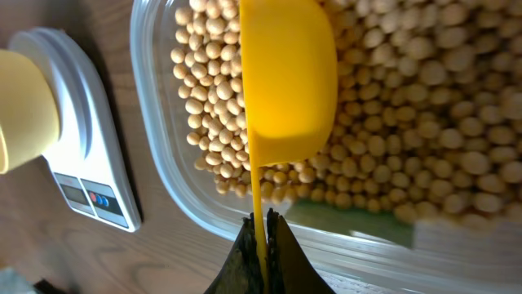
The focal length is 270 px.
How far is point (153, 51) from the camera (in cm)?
11.7
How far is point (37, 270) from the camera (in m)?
0.629
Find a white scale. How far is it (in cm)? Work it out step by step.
Location: (84, 158)
Opposite edges: (43, 28), (106, 223)
Size in the image = √((106 − 43)² + (223 − 28)²) = 205 px
Real size ≈ 21.7 cm
Distance from the camera = focal length × real size ÷ size in the image = 270 × 21.7 ÷ 205 = 28.6 cm
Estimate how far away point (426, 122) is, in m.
0.085
